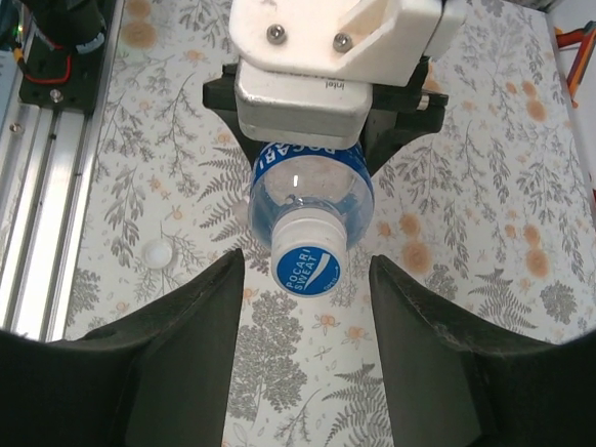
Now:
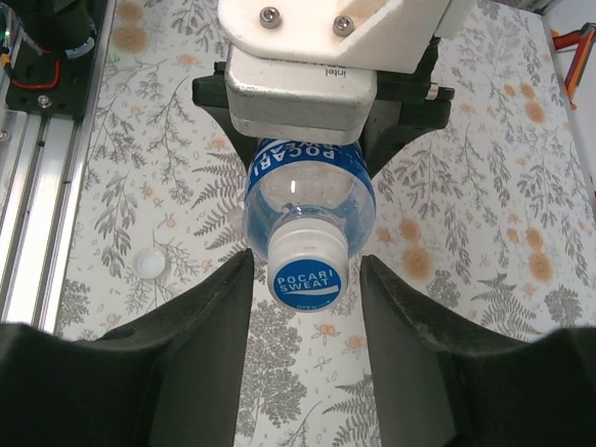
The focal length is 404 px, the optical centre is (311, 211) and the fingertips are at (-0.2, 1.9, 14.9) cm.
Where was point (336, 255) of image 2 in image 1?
[335, 244]
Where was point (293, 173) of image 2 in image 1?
[296, 168]
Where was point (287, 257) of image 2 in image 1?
[289, 245]
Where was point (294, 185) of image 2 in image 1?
[296, 179]
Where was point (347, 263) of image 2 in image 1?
[347, 254]
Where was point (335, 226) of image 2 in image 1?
[335, 216]
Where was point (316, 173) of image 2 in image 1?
[318, 168]
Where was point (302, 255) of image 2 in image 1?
[304, 242]
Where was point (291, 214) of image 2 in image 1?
[293, 205]
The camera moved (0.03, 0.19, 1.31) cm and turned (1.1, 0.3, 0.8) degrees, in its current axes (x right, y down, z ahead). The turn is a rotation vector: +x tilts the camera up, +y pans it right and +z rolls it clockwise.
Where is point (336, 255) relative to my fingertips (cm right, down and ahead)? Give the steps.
In image 1: (335, 244)
Lens distortion: small
With the camera's turn undone = (335, 244) rotated by (-1.1, -0.3, -0.8) degrees = (333, 251)
Parallax in y = 251 - 255 = -4 px, too small to triangulate
Depth ≈ 14.4 cm
Right of the camera = (x - centre x) × depth / focal length = (336 - 311) × 14.4 / 404 = 0.9 cm
Down from the camera = (y - centre y) × depth / focal length = (255 - 211) × 14.4 / 404 = 1.6 cm
From the fingertips = (right, down, depth) - fingertips = (0.9, 1.6, 14.4) - (-0.2, 1.9, 14.9) = (1.1, -0.3, -0.5) cm
Between the fingers? yes
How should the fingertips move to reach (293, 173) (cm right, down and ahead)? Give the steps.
In image 1: (296, 168)
Lens distortion: small
With the camera's turn undone = (296, 168) rotated by (-1.1, -0.3, -0.8) degrees = (293, 176)
Parallax in y = 176 - 173 = 3 px, too small to triangulate
Depth ≈ 16.7 cm
Right of the camera = (x - centre x) × depth / focal length = (293 - 311) × 16.7 / 404 = -0.7 cm
Down from the camera = (y - centre y) × depth / focal length = (173 - 211) × 16.7 / 404 = -1.6 cm
From the fingertips = (right, down, depth) - fingertips = (-0.7, -1.6, 16.7) - (-0.2, 1.9, 14.9) = (-0.5, -3.5, 1.8) cm
Between the fingers? no
